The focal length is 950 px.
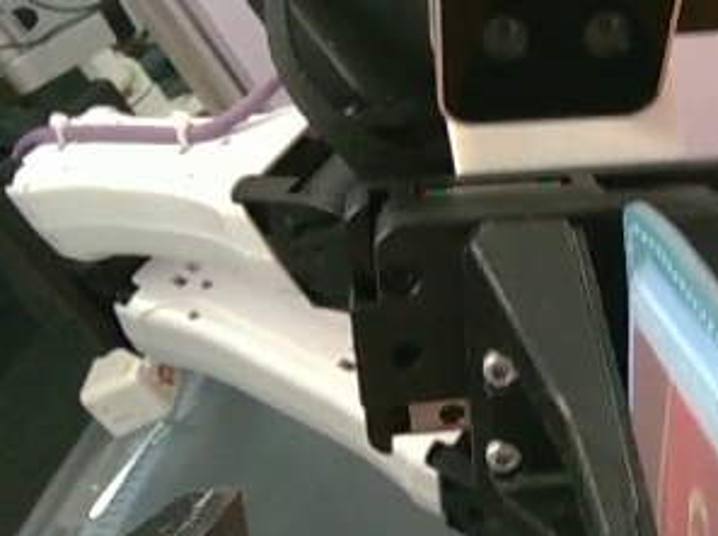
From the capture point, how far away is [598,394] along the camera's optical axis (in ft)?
0.493

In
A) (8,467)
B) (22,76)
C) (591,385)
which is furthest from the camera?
(8,467)

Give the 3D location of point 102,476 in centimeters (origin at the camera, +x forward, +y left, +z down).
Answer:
(86.5, 21.3, 17.6)

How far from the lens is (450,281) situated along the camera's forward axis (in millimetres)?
189

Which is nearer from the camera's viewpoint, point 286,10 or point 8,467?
point 286,10

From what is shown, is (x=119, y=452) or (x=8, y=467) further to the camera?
(x=8, y=467)

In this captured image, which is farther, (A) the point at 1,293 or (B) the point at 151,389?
(A) the point at 1,293

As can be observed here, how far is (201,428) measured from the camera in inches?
33.24

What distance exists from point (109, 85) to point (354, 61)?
2.109 feet

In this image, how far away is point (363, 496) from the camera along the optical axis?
67.4 cm

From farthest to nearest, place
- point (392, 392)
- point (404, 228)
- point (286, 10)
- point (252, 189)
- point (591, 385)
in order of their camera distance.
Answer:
point (252, 189)
point (286, 10)
point (392, 392)
point (404, 228)
point (591, 385)

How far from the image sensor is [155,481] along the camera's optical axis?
0.823 meters

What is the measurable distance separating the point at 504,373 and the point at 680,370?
65mm

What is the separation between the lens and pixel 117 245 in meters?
0.445

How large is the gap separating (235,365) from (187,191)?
0.115 metres

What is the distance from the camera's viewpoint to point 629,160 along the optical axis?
0.189m

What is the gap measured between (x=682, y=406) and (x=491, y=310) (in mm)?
58

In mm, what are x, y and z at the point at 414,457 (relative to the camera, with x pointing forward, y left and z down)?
(436, -26, 85)

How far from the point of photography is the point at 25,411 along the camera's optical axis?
2.995m

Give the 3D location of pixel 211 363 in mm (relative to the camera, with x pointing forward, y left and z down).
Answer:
(473, 68, 45)

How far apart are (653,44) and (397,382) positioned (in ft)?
0.297

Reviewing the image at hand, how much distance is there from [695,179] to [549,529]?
0.257ft

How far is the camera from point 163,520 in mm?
90
